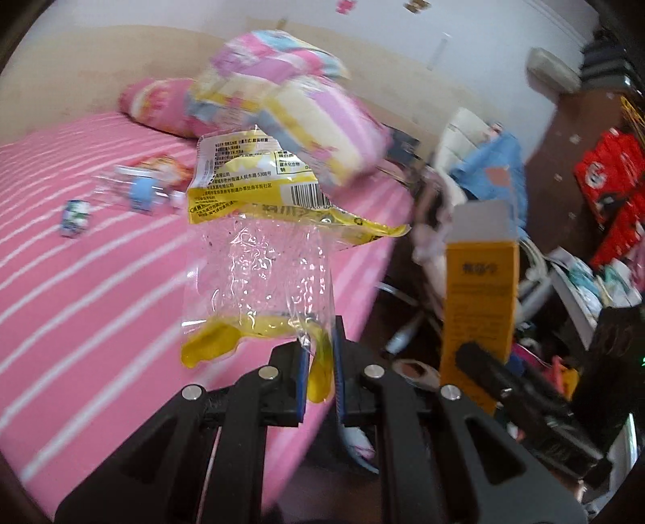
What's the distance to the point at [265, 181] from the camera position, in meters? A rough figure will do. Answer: Approximately 0.11 m.
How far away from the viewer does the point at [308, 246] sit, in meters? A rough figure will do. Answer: Approximately 0.11 m.
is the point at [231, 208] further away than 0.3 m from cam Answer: No.
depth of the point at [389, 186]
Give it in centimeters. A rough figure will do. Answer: Approximately 107 cm.
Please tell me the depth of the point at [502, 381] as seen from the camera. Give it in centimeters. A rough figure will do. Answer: Approximately 9 cm.
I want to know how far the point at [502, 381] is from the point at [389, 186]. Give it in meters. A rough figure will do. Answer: Approximately 1.09 m.
